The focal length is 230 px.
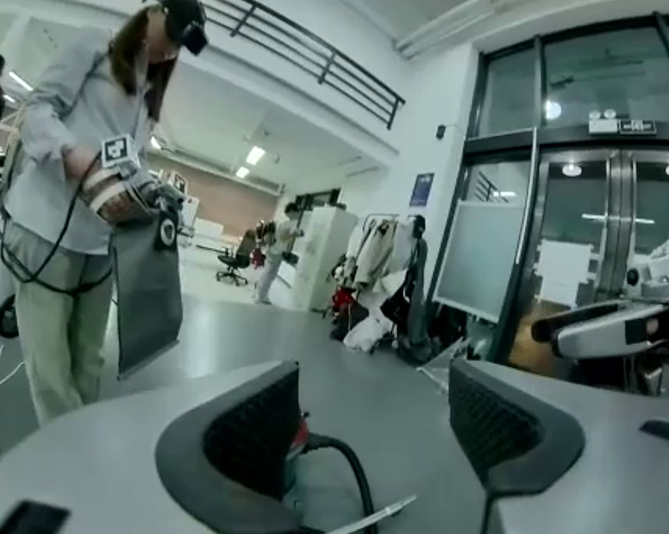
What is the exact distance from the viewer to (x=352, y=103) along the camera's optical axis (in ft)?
9.437

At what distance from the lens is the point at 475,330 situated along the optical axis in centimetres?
233.9

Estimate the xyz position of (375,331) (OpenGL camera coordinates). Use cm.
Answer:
(41.8, -68.4, -241.2)

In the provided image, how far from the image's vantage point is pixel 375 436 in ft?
3.779

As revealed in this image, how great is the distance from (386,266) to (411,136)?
2.074m

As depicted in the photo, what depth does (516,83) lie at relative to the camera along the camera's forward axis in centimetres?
200.9

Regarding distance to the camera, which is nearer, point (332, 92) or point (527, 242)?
point (527, 242)

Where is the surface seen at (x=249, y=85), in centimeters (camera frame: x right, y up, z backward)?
(-103.4, 199.6, -221.3)

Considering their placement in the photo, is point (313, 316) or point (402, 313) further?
point (313, 316)

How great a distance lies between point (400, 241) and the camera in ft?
7.734

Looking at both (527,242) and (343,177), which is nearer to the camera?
(527,242)

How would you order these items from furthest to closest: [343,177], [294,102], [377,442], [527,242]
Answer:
1. [343,177]
2. [294,102]
3. [527,242]
4. [377,442]

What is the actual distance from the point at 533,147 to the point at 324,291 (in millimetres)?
3293

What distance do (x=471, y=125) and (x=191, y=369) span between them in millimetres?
3853

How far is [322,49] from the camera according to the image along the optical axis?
2634 mm

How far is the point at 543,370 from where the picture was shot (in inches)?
58.80

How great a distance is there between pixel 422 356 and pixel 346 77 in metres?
3.838

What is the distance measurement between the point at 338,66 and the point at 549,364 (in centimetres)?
433.2

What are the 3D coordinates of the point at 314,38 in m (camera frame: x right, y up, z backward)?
(-0.409, 3.089, -2.436)

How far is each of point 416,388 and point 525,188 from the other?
2.283 metres

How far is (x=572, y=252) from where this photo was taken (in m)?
1.403

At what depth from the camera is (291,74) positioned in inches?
92.32

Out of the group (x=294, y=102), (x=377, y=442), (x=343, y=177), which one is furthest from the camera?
(x=343, y=177)
